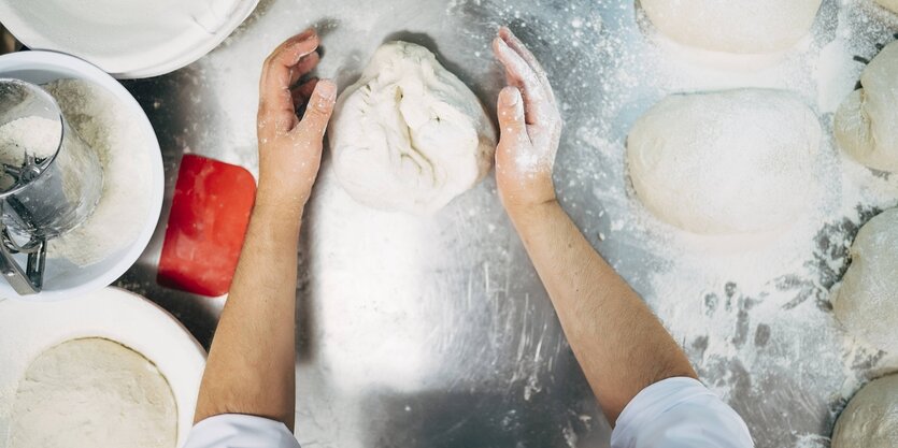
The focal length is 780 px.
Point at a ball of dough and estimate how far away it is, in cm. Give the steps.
Position in the image: (726, 160)
Edges: (629, 164), (816, 154)
Apparent size = sqrt((816 - 629)**2 + (164 - 154)**2) = 187 px
Actual size ~ 18.9 cm
Depth = focal length * actual size / apparent size = 780 * 18.9 / 187 = 78.8 cm
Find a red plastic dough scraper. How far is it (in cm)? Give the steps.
Position in the image: (205, 226)
Edges: (190, 291), (221, 162)
Apparent size = sqrt((221 - 190)**2 + (291 - 162)**2) = 133 px
Actual size ~ 13.9 cm
Depth = focal length * actual size / apparent size = 780 * 13.9 / 133 = 81.5 cm
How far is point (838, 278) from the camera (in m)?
0.83
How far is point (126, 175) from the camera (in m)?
0.76
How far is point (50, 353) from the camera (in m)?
0.76
